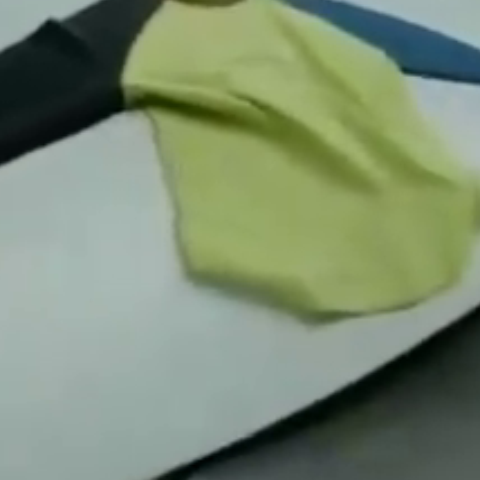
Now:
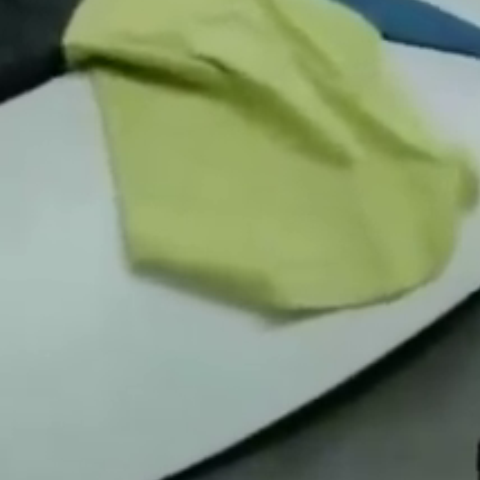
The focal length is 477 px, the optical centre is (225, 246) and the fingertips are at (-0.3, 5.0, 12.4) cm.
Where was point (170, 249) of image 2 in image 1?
[219, 263]
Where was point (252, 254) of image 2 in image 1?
[291, 266]
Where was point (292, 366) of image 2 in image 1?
[323, 361]
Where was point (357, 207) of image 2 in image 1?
[382, 227]
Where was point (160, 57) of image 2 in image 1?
[206, 96]
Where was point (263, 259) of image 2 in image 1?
[300, 270]
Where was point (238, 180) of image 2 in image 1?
[277, 204]
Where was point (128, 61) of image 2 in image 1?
[179, 100]
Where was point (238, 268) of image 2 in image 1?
[279, 278]
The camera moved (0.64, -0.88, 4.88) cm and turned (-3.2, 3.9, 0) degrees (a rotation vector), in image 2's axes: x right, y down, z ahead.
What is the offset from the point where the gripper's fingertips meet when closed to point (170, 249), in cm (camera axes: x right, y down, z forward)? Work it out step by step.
Same point in image 1: (219, 263)
Lens distortion: too large to triangulate
Depth by eye ≈ 26.0 cm
Right of the camera = (x - centre x) · depth / focal length = (170 - 225) · 26.0 / 477 = -3.0 cm
Down from the camera = (y - centre y) · depth / focal length = (249 - 246) · 26.0 / 477 = 0.2 cm
Offset = (right, down, depth) - fingertips = (-3.0, 0.2, 26.0) - (-0.3, 5.0, 12.4) = (-2.7, -4.8, 13.6) cm
Is that point where the fingertips would close? no
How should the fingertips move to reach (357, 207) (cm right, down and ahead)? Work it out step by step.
Same point in image 1: (382, 227)
Lens distortion: too large to triangulate
Depth by eye ≈ 31.8 cm
Right of the camera ≈ 9.1 cm
Down from the camera ≈ -2.6 cm
Offset = (right, down, depth) - fingertips = (9.1, -2.6, 31.8) - (-0.3, 5.0, 12.4) = (9.4, -7.6, 19.4) cm
Is that point where the fingertips would close? no
